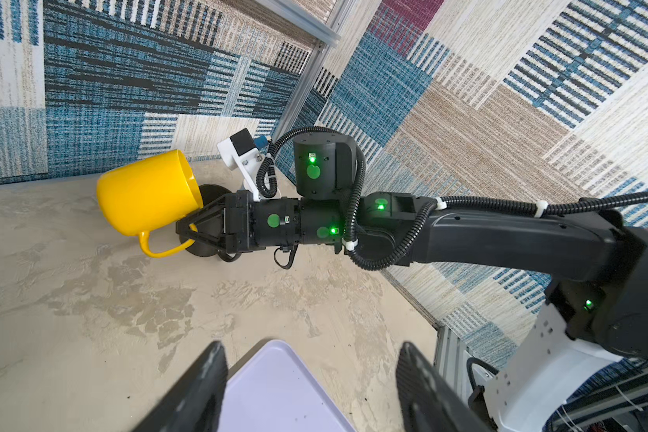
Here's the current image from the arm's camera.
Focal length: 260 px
Query: What is the depth gap between the gripper fingertips and the mug seen at (149,199), along the approach direction only?
A: 12.7 cm B: 20.6 cm
Result: B: 20.6 cm
Query: Quick one: lateral offset from the jaws to the mug seen at (149,199)?
A: left: 18.8 cm B: right: 18.8 cm
Result: A: left: 18.8 cm
